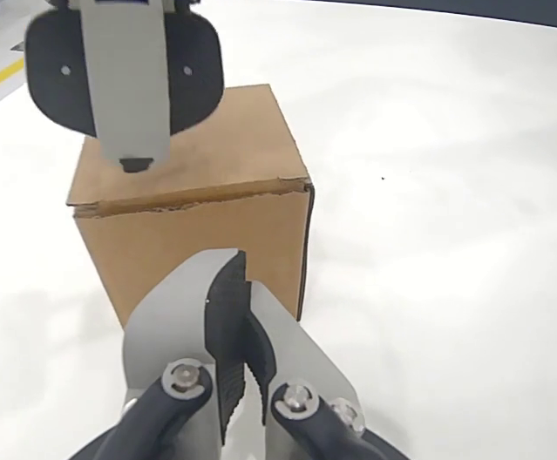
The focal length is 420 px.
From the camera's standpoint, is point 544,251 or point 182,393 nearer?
point 182,393

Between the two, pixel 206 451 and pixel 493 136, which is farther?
pixel 493 136

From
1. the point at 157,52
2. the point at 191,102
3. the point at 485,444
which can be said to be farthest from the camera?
the point at 485,444

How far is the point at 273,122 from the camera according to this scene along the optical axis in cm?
18.1

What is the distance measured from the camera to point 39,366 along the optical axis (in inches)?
7.15

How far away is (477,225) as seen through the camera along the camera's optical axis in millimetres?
258

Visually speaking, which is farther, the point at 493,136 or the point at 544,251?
the point at 493,136

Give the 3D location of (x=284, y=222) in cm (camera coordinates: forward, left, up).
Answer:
(15.9, -0.2, 0.3)

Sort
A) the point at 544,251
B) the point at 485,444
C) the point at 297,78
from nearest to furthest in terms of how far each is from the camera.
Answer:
the point at 485,444 < the point at 544,251 < the point at 297,78

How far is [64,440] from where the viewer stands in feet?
0.513

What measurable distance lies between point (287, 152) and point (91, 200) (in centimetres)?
7.3

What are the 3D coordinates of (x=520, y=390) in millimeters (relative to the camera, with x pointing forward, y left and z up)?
(178, -105, -69)

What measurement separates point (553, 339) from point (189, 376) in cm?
18.9

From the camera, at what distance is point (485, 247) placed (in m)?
0.243

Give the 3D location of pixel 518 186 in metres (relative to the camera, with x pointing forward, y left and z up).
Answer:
(0.285, -0.154, 0.027)

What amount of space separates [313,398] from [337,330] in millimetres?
121

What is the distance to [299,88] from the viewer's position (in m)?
0.386

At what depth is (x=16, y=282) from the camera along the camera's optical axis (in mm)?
219

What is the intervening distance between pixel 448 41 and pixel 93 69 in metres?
0.434

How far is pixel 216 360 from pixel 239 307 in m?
0.018

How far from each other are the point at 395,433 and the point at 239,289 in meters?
0.103

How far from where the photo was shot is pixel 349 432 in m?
0.077

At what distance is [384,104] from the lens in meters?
0.364
